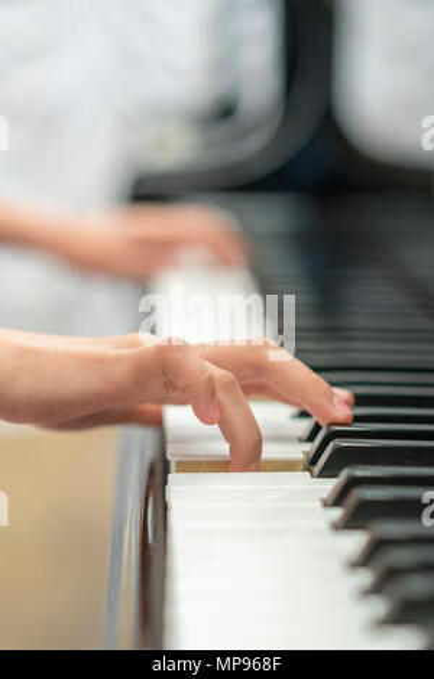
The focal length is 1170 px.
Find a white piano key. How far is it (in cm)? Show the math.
Pixel: (245, 496)
Edge pixels: (167, 496), (327, 493)
Apparent span = √((327 - 167)² + (496 - 493)²) = 160 px
Physical span ≈ 5.0 cm
Depth = focal length × physical span / apparent span = 1170 × 5.0 / 160 = 36.6 cm
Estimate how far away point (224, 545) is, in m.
0.33
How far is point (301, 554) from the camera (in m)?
0.33
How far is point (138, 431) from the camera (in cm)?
45.6
